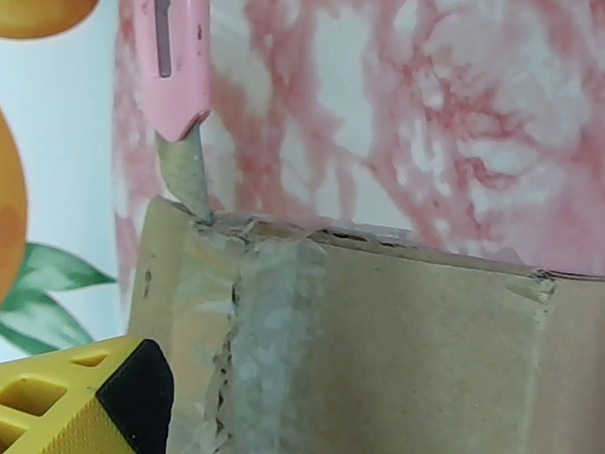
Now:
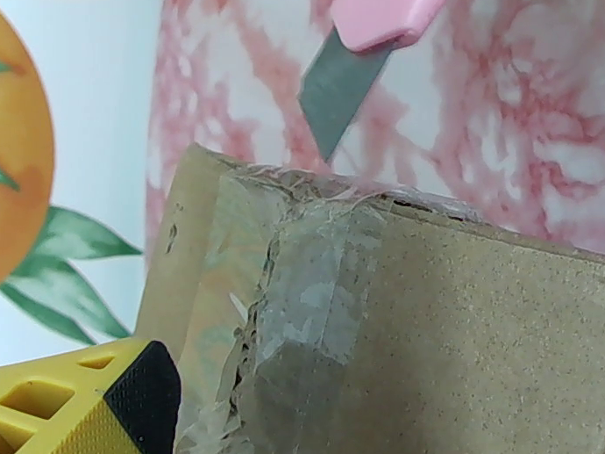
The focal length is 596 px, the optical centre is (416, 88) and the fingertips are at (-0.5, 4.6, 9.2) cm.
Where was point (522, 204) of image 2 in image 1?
[451, 198]
